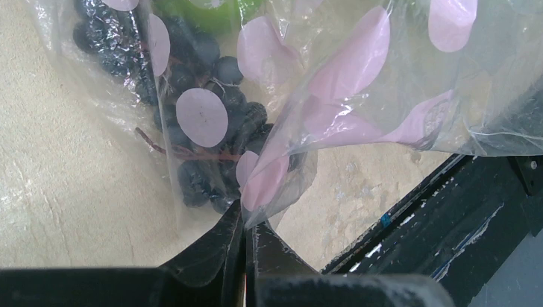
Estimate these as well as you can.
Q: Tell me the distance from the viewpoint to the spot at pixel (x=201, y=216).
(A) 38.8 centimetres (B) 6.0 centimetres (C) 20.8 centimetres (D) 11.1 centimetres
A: C
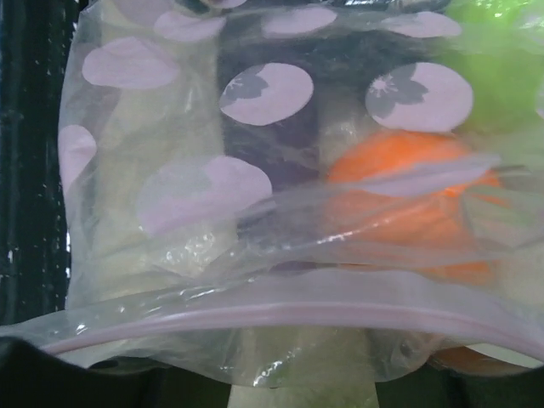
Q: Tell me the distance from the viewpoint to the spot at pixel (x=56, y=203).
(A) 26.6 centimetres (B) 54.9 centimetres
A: A
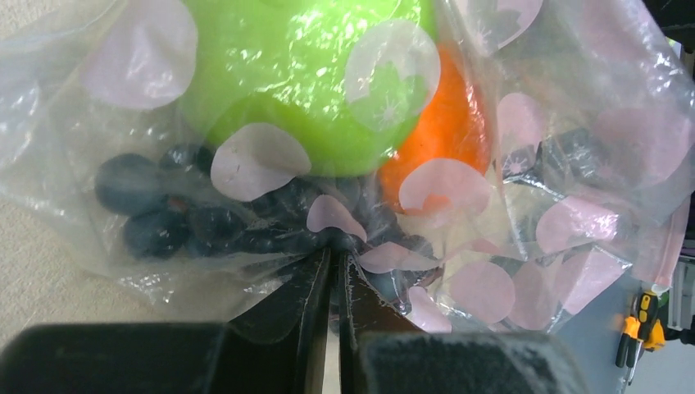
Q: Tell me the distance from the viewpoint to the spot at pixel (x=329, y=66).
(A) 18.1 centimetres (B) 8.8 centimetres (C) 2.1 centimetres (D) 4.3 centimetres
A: B
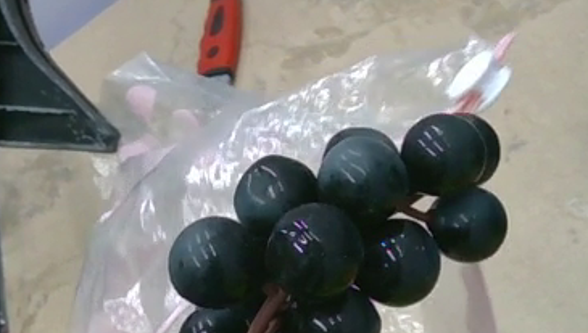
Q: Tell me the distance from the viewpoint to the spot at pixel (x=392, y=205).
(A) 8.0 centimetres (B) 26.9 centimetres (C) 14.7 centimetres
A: C
